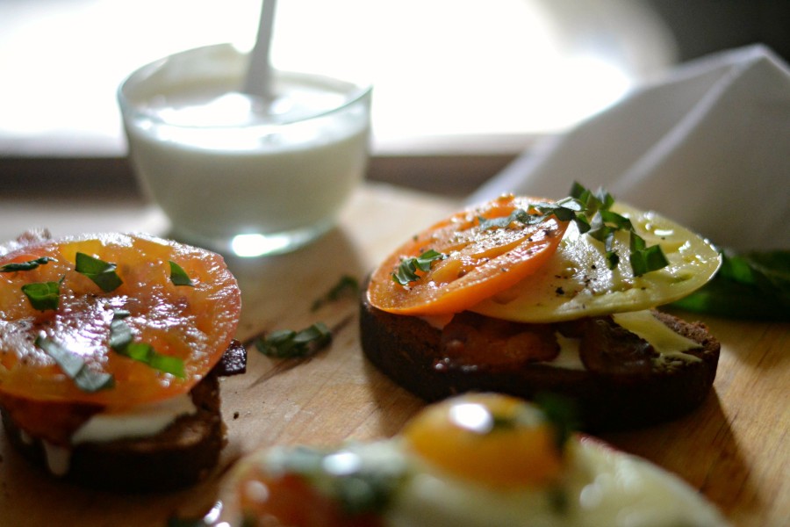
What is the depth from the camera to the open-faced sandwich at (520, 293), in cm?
56.0
